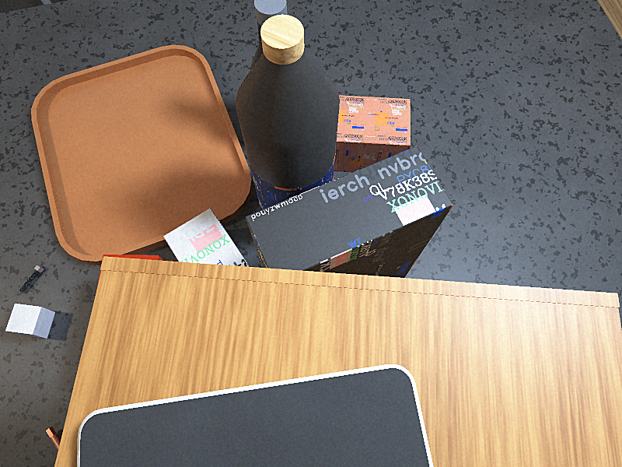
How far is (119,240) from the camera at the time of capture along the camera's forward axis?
0.603m

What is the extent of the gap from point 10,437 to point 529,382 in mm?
548

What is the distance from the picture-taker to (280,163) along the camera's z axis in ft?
1.363

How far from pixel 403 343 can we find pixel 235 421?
0.089 m

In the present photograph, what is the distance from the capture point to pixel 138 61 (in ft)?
2.277

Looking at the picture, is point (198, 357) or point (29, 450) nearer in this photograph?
point (198, 357)

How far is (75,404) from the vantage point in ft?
0.749

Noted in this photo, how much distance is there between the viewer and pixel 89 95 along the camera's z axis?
682 mm

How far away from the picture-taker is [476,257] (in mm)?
598

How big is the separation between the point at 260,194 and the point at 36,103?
1.251ft

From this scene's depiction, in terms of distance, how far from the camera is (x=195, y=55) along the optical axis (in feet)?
2.264

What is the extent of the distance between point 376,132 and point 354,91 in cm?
14.1

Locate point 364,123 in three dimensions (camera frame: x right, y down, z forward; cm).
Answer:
(6.5, -13.3, 57.8)

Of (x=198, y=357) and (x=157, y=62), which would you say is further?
(x=157, y=62)

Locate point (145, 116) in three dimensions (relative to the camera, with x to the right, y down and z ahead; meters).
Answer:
(-0.232, -0.164, 0.669)

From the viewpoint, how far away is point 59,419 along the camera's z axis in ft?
1.744

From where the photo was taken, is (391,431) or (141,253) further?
(141,253)
